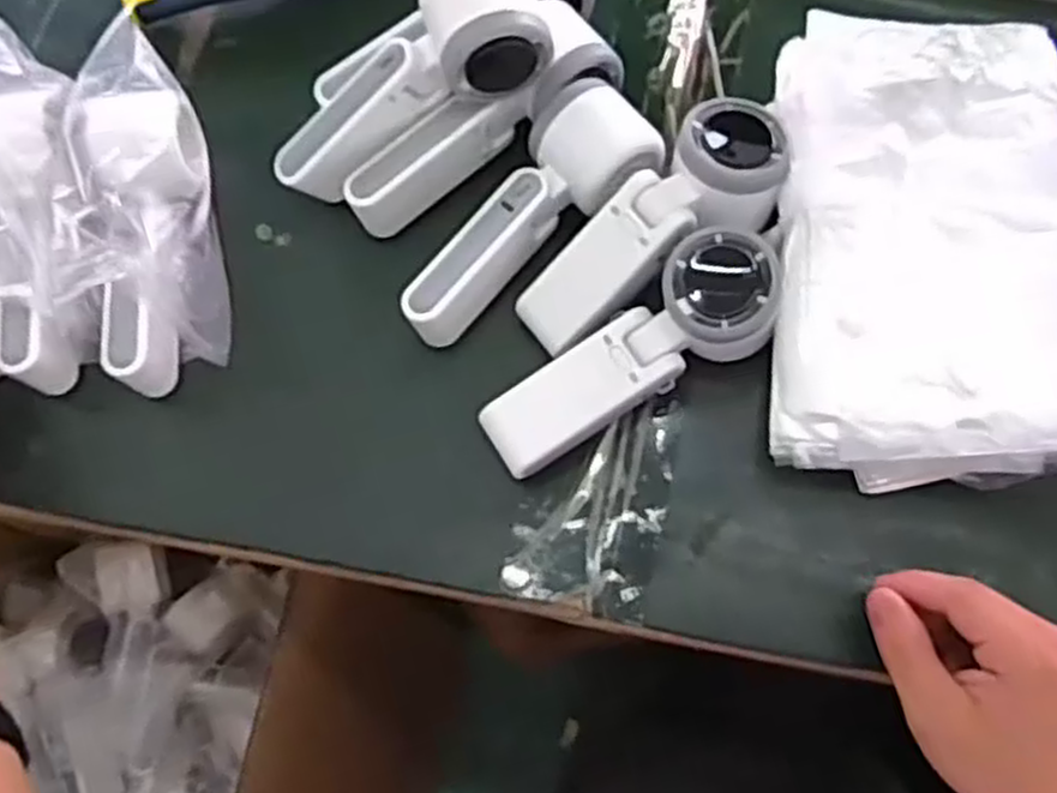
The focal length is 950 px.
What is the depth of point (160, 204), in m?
0.48
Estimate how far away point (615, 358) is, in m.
0.46
